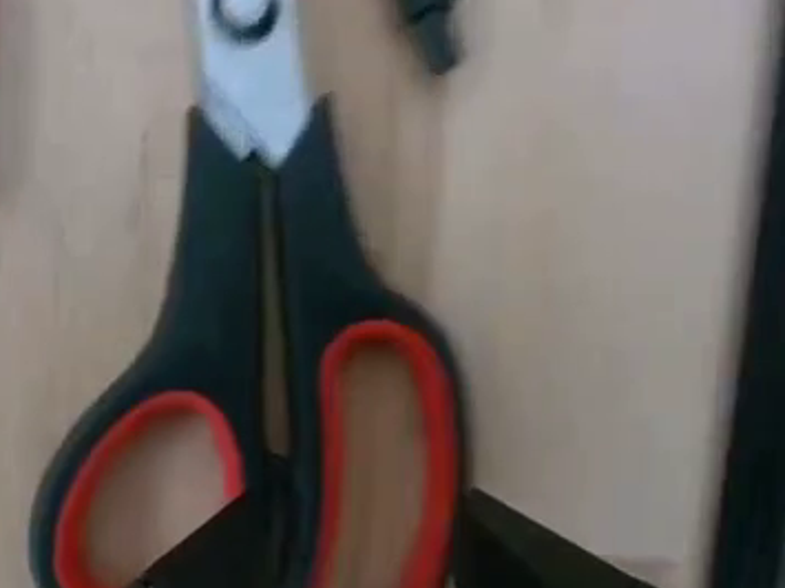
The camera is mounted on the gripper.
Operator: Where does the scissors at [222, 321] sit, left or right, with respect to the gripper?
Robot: Going by the photo, left.
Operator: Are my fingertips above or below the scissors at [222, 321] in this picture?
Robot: In the picture, the fingertips are below the scissors at [222, 321].
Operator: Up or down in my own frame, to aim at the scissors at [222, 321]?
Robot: Go up to aim at the scissors at [222, 321].
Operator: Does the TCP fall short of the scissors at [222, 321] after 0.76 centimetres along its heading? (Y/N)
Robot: Y
